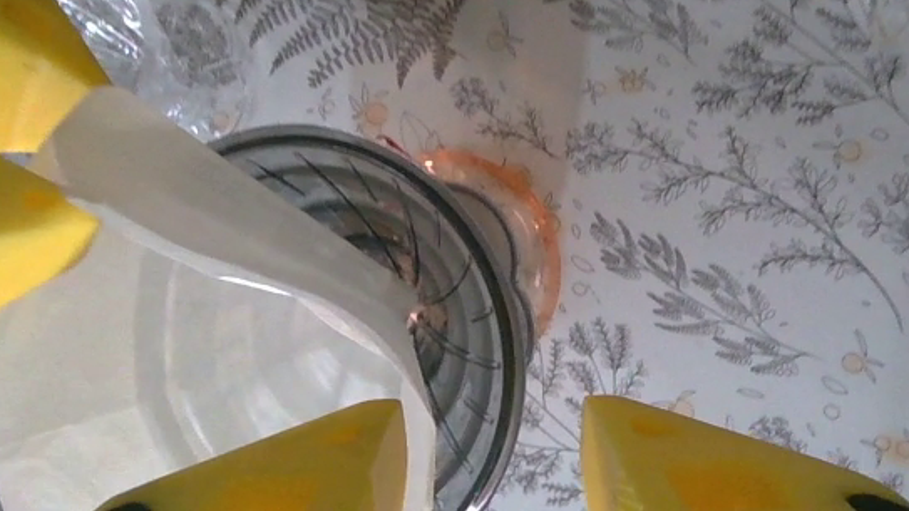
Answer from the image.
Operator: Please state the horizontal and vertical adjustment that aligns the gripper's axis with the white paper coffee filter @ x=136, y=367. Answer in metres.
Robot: To line the gripper up with the white paper coffee filter @ x=136, y=367 in its own frame, it should move 0.084 metres left and 0.034 metres down.
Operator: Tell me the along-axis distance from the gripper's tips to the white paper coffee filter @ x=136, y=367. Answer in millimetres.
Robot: About 52 millimetres along the axis.
